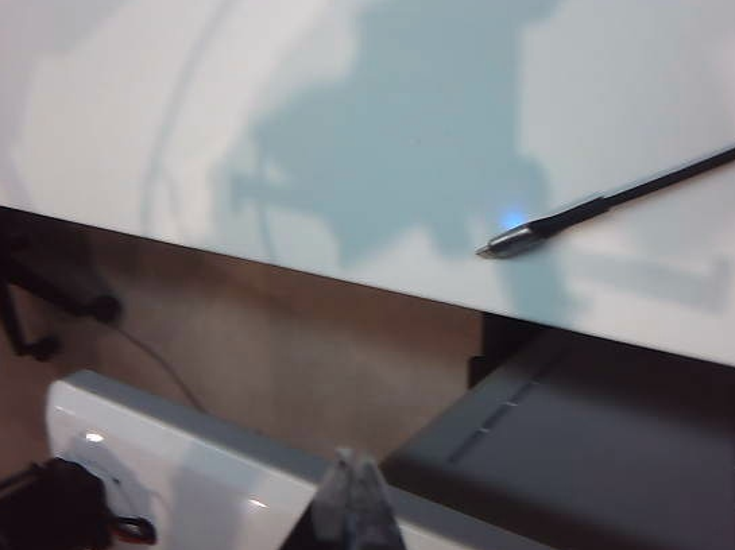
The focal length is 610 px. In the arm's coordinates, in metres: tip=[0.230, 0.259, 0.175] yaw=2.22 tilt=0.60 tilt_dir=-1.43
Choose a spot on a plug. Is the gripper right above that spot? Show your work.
Plug: pixel (534, 231)
Spot straight below the gripper: (600, 248)
Gap right in the picture ≈ -0.022 m
Gap up in the picture ≈ 0.004 m
Picture right, in the arm's axes = (cos(yaw), sin(yaw)) = (cos(2.22), sin(2.22)) = (-0.605, 0.797)
Picture up, in the arm's axes = (-sin(yaw), cos(yaw)) = (-0.797, -0.605)
Move = gap right × picture right + gap up × picture up = -0.022 × (-0.605, 0.797) + 0.004 × (-0.797, -0.605) = (0.010, -0.020) m
Target = tip + move = (0.230, 0.259) + (0.010, -0.020) = (0.240, 0.239) m
Length of the move = √(0.010² + (-0.020)²) = 0.022 m
Lined up (within 0.02 m)? 0.022 ≥ 0.02, so no
